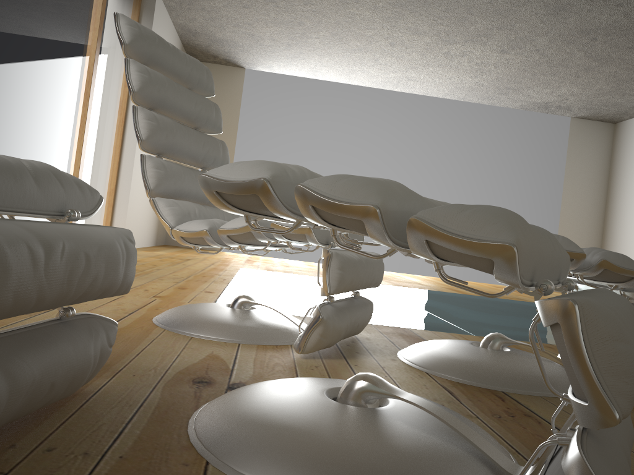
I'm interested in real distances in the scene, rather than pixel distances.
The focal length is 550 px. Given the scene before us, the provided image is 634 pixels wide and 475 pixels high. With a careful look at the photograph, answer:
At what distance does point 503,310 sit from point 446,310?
67 centimetres

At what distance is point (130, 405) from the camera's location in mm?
949

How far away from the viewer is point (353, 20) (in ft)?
17.3

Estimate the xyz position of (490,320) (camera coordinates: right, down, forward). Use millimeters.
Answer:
(935, 539, 2964)

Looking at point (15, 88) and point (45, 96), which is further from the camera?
point (45, 96)

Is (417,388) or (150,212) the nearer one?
(417,388)

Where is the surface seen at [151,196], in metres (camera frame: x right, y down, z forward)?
(-0.52, -0.08, 1.72)

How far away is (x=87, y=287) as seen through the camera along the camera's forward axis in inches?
31.9

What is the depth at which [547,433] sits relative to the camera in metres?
1.08

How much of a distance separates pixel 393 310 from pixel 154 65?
169 cm

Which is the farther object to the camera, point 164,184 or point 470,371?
point 164,184

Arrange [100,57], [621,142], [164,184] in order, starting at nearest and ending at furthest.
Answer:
[164,184] → [100,57] → [621,142]

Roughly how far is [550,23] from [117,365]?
4.84 meters

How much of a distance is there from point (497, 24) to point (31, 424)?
5.08 metres

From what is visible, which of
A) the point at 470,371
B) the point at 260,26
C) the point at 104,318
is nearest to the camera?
the point at 104,318

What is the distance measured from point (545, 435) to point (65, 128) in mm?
3594

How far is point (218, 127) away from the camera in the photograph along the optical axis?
2188 millimetres

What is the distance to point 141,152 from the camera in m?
5.30

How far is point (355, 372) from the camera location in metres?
1.39

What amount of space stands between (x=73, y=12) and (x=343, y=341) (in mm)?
3053

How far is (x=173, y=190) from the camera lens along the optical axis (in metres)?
1.75

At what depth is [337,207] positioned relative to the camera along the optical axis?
0.67 metres

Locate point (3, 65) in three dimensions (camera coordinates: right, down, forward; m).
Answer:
(-1.61, -0.80, 2.82)
